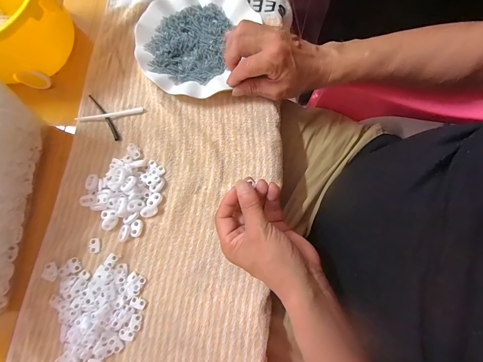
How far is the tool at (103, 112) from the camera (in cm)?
38.4
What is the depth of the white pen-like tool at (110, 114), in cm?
38.0
